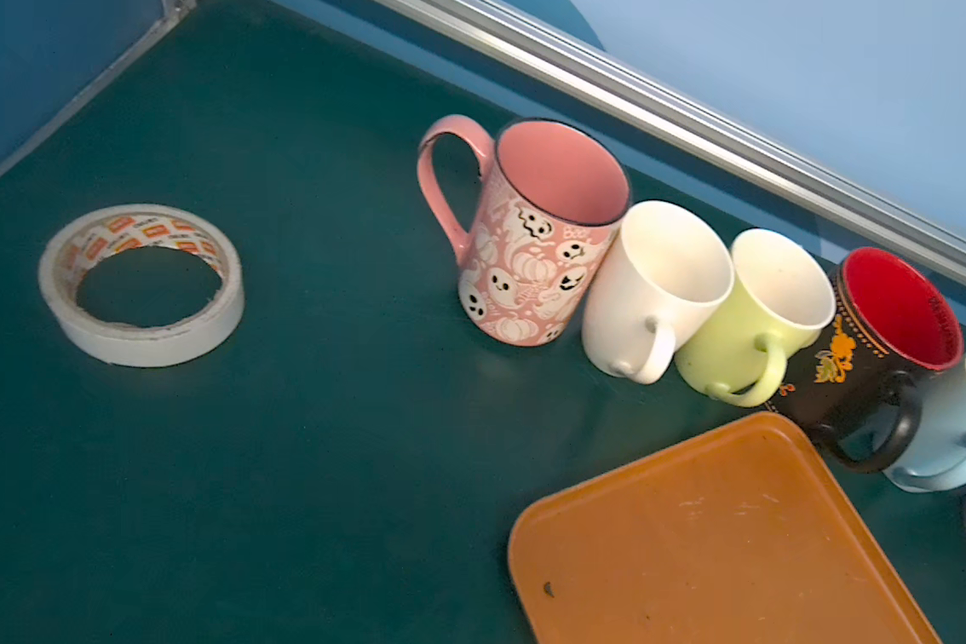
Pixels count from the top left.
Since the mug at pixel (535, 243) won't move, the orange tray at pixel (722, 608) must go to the left in the image to meet it.
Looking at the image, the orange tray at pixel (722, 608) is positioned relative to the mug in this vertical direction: down.
